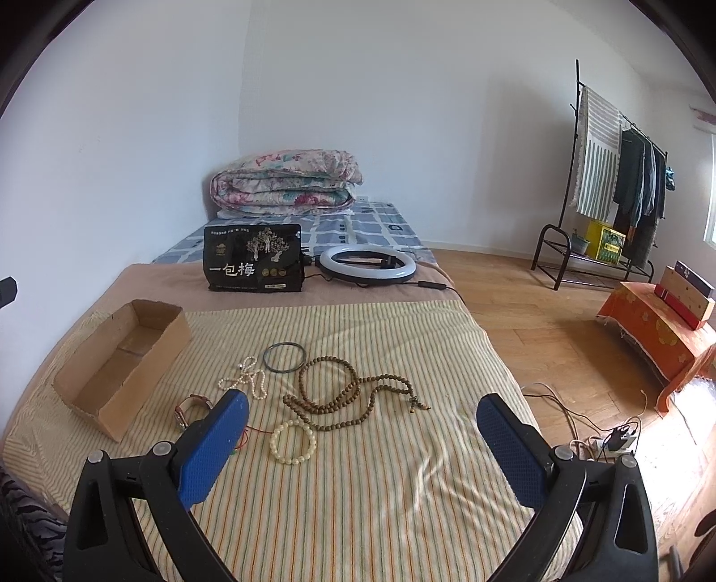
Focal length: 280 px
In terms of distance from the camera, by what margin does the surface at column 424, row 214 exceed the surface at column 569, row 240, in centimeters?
Roughly 43.5 centimetres.
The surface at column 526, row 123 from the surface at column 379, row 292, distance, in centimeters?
Roughly 191.1 centimetres.
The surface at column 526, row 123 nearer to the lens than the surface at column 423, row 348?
No.
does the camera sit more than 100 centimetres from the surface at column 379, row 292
No.
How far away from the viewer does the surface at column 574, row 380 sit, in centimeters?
Roughly 82.7 centimetres.
